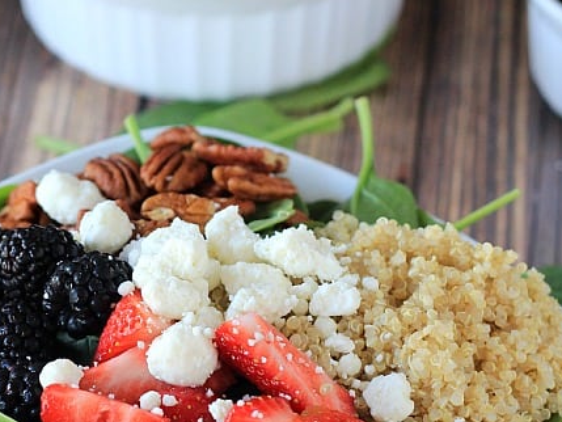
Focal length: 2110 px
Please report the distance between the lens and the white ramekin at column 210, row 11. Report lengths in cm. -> 66.0 cm
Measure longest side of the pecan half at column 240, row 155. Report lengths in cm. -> 2.6 cm
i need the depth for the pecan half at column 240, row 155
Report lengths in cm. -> 58.0 cm
